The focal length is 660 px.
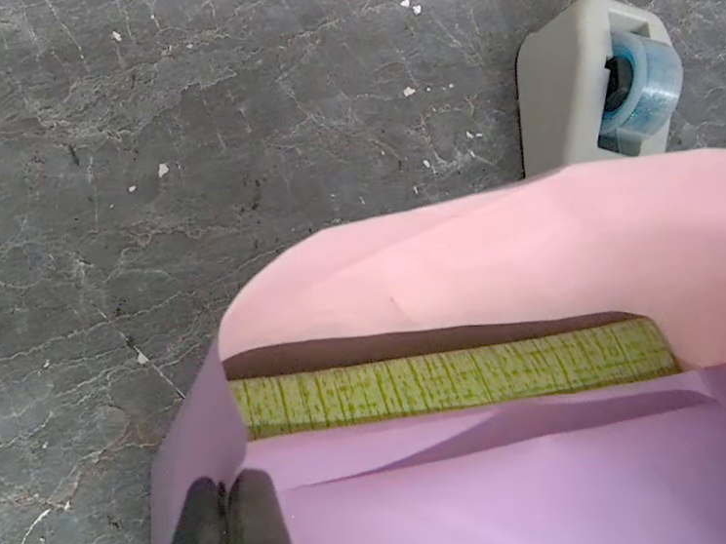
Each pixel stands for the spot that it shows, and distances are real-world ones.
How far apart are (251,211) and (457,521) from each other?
7.01 inches

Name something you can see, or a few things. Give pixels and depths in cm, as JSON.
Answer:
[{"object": "box", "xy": [449, 391], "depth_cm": 16.1}]

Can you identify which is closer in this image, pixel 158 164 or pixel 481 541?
pixel 481 541

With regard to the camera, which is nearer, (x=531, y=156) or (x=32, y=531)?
(x=32, y=531)

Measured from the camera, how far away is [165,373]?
0.263 metres

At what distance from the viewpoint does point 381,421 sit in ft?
0.502

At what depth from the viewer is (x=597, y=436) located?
0.164m

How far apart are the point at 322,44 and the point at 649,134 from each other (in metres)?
0.160

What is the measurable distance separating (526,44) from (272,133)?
0.520ft

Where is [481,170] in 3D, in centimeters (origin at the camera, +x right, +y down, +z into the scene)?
(5.7, -5.1, 34.9)

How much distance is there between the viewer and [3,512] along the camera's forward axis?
0.756 ft

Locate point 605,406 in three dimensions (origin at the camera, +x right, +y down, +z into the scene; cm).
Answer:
(5.2, 2.6, 17.1)

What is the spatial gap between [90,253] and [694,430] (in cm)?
21.0

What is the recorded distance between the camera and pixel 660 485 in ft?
0.533

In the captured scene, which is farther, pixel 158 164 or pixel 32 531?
pixel 158 164

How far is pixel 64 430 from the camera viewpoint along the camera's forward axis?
0.801 feet

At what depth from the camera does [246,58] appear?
0.312 meters

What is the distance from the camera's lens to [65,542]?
0.778 ft
